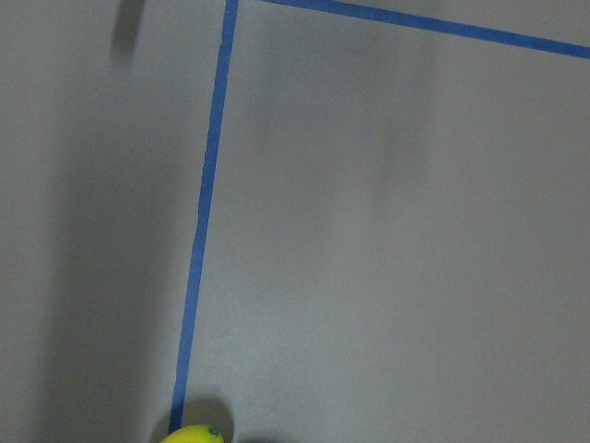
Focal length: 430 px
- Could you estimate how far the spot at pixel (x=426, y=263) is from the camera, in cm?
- 36.0 centimeters.
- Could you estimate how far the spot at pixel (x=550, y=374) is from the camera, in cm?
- 37.2 centimeters.
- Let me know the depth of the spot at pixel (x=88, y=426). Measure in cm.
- 34.7 centimeters.
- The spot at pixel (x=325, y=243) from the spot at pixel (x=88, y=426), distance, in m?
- 0.245 meters.
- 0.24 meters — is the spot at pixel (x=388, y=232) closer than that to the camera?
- No.
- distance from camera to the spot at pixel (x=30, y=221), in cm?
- 33.7 centimeters.
